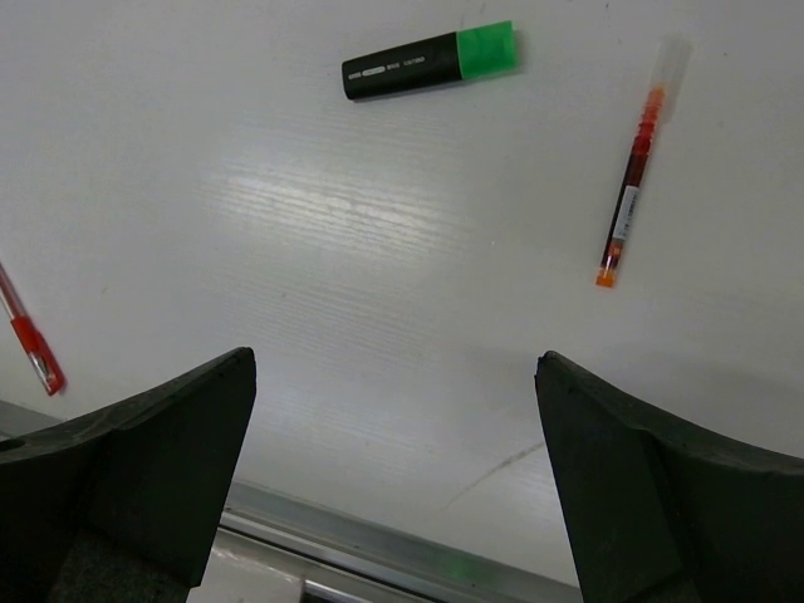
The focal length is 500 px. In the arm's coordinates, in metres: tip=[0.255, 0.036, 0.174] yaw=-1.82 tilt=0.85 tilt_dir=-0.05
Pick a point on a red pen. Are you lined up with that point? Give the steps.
Red pen: at (32, 339)
Where the gripper would land if lowered straight down: (463, 318)
Gap right in the image ≈ -0.332 m
Gap up in the image ≈ -0.025 m
Image right, in the arm's axes = (cos(yaw), sin(yaw)) = (cos(-1.82), sin(-1.82)) = (-0.247, -0.969)
Image up, in the arm's axes = (-sin(yaw), cos(yaw)) = (0.969, -0.247)
Move = gap right × image right + gap up × image up = -0.332 × (-0.247, -0.969) + (-0.025) × (0.969, -0.247) = (0.058, 0.328) m
New position = tip + move = (0.255, 0.036) + (0.058, 0.328) = (0.313, 0.364) m
Distance to move = √(0.058² + 0.328²) = 0.333 m
Lined up (within 0.02 m)? 0.333 ≥ 0.02, so no
